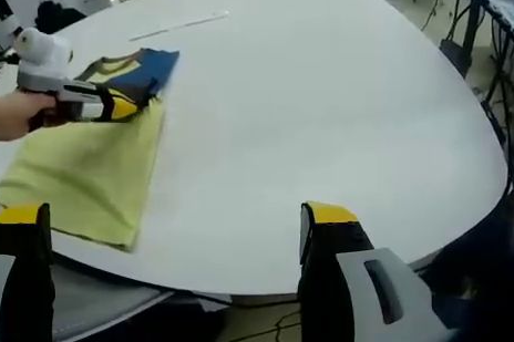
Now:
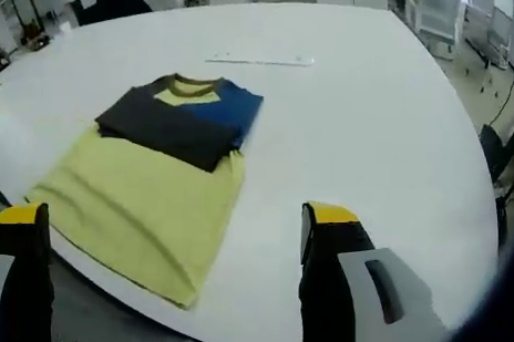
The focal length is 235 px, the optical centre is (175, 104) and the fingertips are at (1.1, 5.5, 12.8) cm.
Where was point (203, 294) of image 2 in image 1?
[142, 231]
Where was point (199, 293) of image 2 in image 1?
[138, 230]
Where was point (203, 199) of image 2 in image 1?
[131, 147]
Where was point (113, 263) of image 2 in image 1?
[63, 226]
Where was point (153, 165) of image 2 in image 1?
[90, 134]
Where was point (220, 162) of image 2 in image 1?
[142, 112]
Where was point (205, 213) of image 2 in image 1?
[133, 157]
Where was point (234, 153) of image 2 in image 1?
[152, 101]
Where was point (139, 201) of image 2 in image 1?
[80, 167]
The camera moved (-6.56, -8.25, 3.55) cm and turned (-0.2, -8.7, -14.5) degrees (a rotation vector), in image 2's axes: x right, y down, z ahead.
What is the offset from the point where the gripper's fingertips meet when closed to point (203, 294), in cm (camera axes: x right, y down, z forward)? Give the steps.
In image 1: (142, 231)
Lens distortion: too large to triangulate
Estimated depth: about 19.7 cm
Right of the camera: about 3.2 cm
Down from the camera: about 21.2 cm
From the fingertips = (right, down, depth) - fingertips = (3.2, 21.2, 19.7) - (1.1, 5.5, 12.8) = (2.1, 15.7, 6.9) cm
Would the fingertips close on that exact spot? no
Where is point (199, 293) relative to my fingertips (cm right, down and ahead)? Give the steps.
In image 1: (138, 230)
Lens distortion: too large to triangulate
Estimated depth: about 19.8 cm
Right of the camera: about 2.8 cm
Down from the camera: about 21.2 cm
From the fingertips = (right, down, depth) - fingertips = (2.8, 21.2, 19.8) - (1.1, 5.5, 12.8) = (1.7, 15.7, 7.0) cm
Would the fingertips close on that exact spot? no
